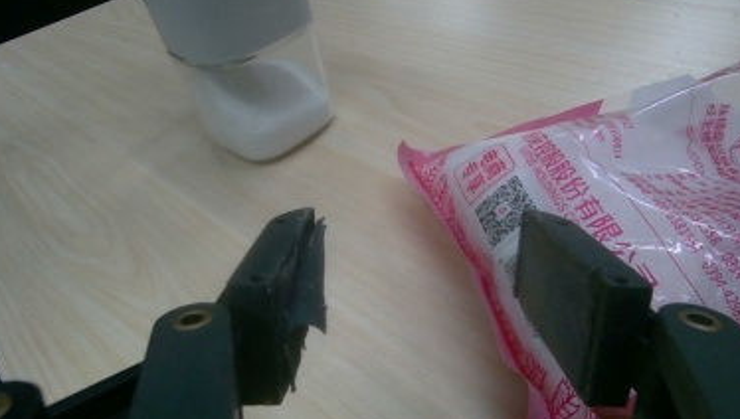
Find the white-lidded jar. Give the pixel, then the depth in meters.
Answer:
(246, 62), 0.220 meters

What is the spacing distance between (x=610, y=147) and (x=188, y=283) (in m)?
0.190

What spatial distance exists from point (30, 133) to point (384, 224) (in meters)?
0.302

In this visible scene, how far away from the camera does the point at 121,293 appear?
20.9cm

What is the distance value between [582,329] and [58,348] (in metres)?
0.216

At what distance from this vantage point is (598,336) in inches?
2.70

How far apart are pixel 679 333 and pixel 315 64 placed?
23.4 cm

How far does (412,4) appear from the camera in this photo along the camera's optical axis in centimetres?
41.2

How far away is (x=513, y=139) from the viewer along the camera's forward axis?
17.9cm

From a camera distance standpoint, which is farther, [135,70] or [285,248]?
[135,70]

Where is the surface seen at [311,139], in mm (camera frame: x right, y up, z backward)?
(-37, 45, -277)

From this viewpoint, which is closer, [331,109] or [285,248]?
[285,248]

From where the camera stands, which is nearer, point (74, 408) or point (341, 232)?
point (74, 408)

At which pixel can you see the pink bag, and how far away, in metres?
(651,200), 0.129 metres

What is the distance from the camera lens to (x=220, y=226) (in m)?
0.232

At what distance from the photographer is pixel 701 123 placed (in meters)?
0.155

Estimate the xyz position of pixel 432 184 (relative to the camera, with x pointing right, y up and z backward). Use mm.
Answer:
(30, 12, -206)

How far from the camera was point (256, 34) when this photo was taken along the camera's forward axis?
21.1 cm

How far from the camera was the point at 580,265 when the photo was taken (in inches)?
2.88
